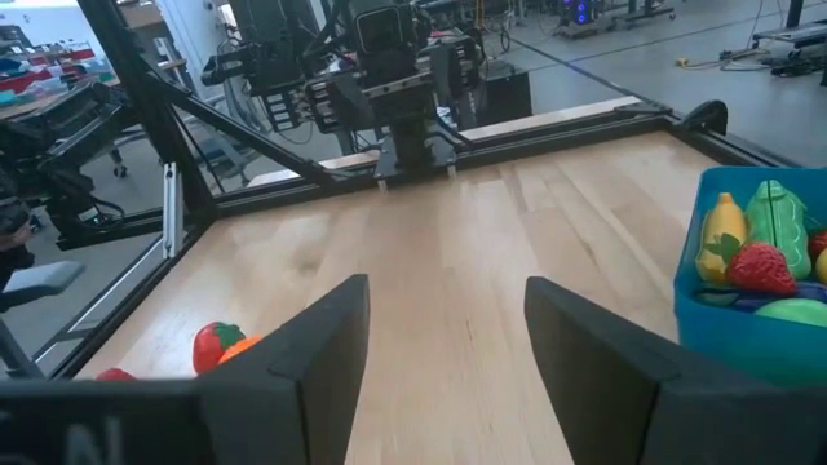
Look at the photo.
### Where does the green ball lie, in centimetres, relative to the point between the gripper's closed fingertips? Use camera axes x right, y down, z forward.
(21.0, 2.6, 12.4)

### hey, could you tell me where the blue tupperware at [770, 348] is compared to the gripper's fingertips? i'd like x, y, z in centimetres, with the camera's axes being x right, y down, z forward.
(18.2, 4.4, 11.3)

